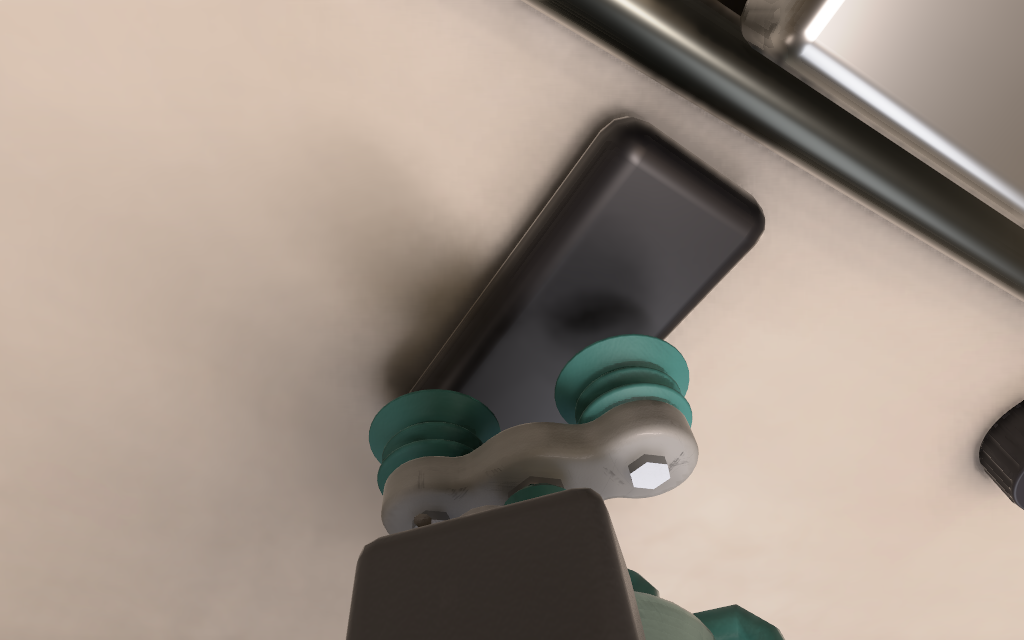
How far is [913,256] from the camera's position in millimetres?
178

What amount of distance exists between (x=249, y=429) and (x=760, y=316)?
16.3 centimetres

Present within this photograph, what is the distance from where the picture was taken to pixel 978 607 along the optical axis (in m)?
0.30

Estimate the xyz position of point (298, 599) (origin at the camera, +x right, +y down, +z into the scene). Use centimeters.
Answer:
(-8.8, 11.5, 25.5)

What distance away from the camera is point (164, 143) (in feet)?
0.47

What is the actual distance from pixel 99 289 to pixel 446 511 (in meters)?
0.11

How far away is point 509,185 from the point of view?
156mm

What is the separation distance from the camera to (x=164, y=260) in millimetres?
161

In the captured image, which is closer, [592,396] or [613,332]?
[592,396]

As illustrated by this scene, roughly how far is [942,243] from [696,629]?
11.8 centimetres

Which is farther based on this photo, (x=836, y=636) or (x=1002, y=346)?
(x=836, y=636)

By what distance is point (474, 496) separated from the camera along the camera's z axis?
13.1 centimetres

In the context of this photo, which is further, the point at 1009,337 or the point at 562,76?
the point at 1009,337

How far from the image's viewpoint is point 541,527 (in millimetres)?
71

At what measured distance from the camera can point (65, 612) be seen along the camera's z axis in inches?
9.77

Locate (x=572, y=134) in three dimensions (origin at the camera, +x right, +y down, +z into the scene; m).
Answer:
(0.015, -0.045, 0.150)

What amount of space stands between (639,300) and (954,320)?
112 mm

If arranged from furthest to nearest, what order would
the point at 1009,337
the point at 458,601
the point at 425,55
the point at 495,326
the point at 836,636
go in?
the point at 836,636
the point at 1009,337
the point at 495,326
the point at 425,55
the point at 458,601

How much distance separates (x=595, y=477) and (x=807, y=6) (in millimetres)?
92

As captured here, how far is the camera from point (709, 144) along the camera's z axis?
0.15m

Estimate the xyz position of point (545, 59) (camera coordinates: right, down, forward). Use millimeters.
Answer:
(8, -59, 139)

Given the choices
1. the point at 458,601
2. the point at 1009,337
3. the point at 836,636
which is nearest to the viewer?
the point at 458,601
